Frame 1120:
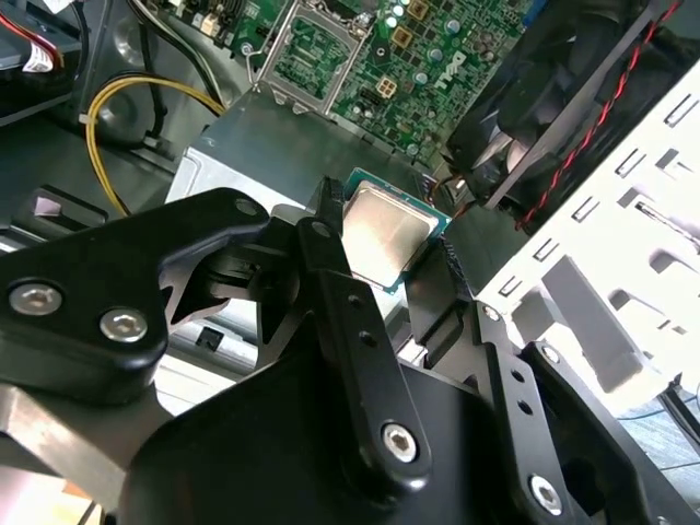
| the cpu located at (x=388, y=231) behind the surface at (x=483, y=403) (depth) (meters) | 0.060 |
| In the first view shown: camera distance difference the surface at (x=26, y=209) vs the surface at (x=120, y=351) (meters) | 0.131 |
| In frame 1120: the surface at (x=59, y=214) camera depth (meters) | 0.198 |
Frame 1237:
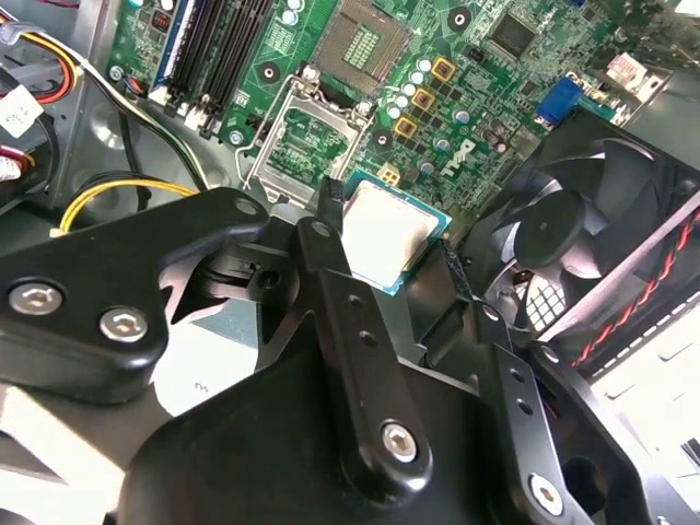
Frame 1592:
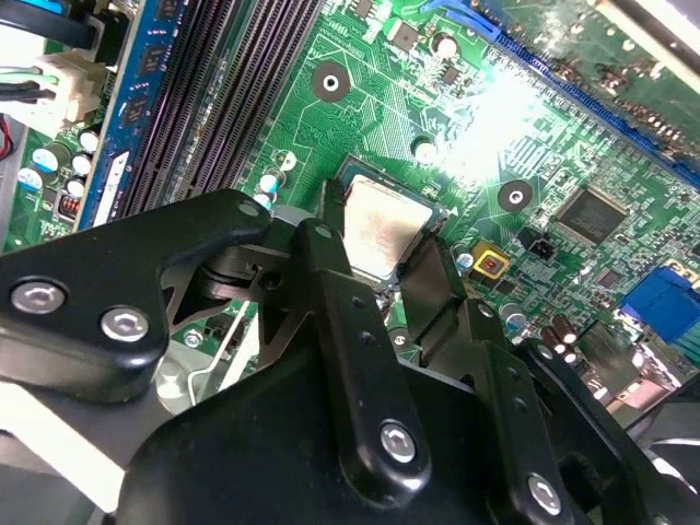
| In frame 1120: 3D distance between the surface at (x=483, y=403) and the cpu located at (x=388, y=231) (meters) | 0.073 |
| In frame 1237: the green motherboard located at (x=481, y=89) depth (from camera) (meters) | 0.245 |
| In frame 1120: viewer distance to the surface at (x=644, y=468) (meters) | 0.086 |
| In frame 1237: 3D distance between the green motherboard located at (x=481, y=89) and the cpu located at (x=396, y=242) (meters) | 0.143 |
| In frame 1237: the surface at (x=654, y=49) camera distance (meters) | 0.213 |
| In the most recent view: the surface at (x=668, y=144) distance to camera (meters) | 0.116 |
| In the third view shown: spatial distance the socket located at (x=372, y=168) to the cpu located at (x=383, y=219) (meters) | 0.018 |
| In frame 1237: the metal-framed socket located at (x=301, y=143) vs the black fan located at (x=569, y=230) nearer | black fan |
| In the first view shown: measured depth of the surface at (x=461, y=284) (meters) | 0.131 |
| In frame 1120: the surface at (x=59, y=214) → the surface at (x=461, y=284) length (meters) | 0.183 |
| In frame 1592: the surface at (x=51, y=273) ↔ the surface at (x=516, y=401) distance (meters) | 0.087 |
